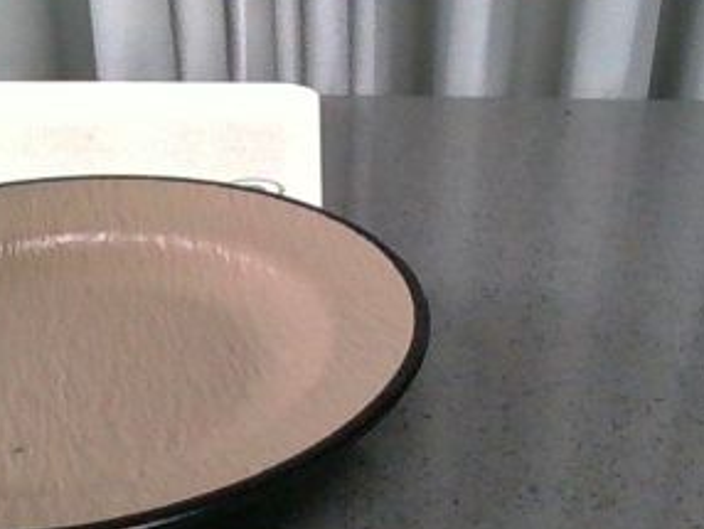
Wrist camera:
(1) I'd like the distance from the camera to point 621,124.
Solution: It's roughly 69.2 centimeters from the lens.
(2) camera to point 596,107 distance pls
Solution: Point 596,107 sits about 72.9 centimeters away.
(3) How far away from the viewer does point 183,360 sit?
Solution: Around 32.6 centimeters.
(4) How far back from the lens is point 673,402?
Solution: Point 673,402 sits about 35.5 centimeters away.
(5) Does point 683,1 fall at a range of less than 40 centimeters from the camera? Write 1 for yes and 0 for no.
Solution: 0
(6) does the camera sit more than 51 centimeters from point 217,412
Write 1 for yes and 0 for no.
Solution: 0
